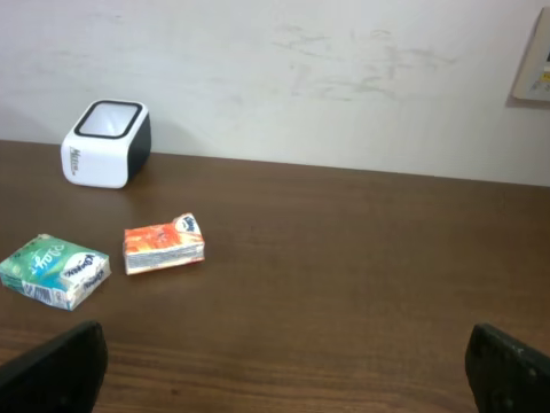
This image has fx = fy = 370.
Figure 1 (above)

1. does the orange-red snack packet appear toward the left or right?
Left.
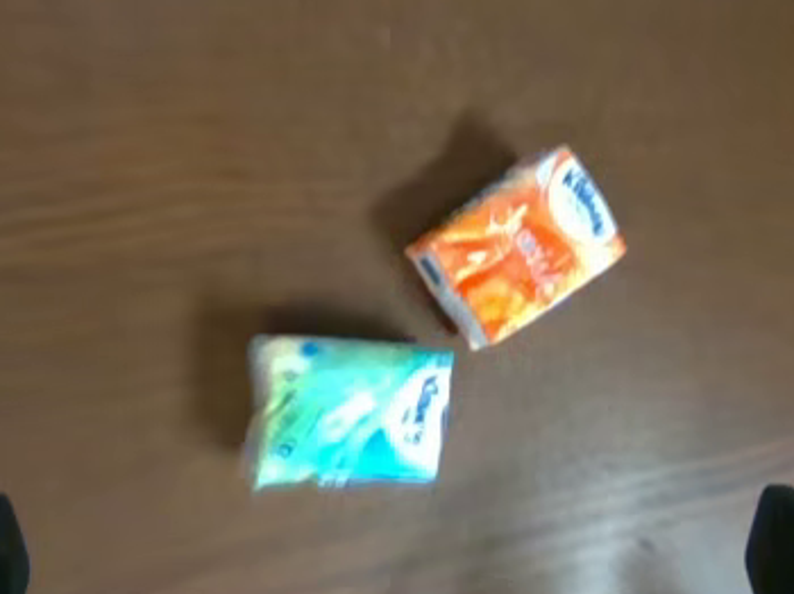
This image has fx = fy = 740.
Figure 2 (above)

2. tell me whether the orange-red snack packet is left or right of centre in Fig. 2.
Right.
